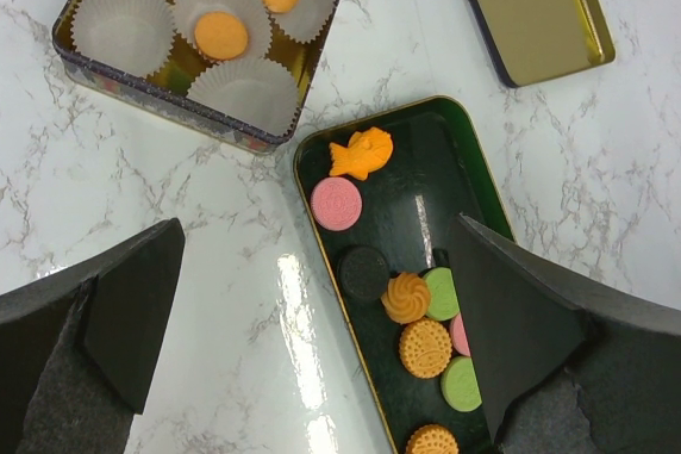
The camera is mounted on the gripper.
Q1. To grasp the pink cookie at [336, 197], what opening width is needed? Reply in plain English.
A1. Just about 0.043m.

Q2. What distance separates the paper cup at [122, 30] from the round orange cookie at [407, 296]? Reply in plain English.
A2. roughly 0.306m

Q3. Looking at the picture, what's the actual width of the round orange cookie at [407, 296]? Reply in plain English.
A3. roughly 0.039m

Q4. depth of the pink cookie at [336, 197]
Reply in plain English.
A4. Maybe 0.385m.

